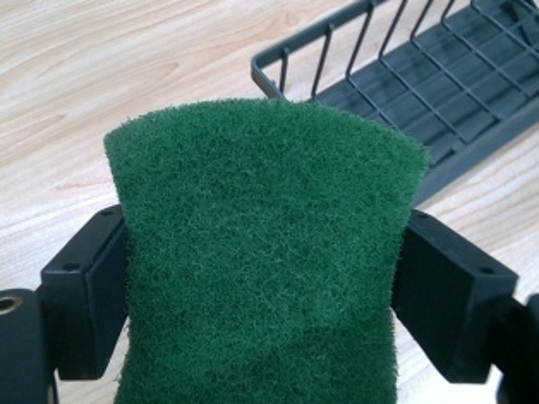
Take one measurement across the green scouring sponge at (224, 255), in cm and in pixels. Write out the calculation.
Actual size ≈ 5.9 cm
Opposite edges: (129, 255), (397, 255)
Size in the image = 397 - 129 = 268 px
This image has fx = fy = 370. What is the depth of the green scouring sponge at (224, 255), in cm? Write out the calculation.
Depth = focal length * actual size / size in the image = 370 * 5.9 / 268 = 8.1 cm
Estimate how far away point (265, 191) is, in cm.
7.5
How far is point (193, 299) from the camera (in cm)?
7.8
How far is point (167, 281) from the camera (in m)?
0.079
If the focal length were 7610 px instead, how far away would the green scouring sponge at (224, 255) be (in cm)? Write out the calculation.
Depth = focal length * actual size / size in the image = 7610 * 5.9 / 268 = 167.5 cm
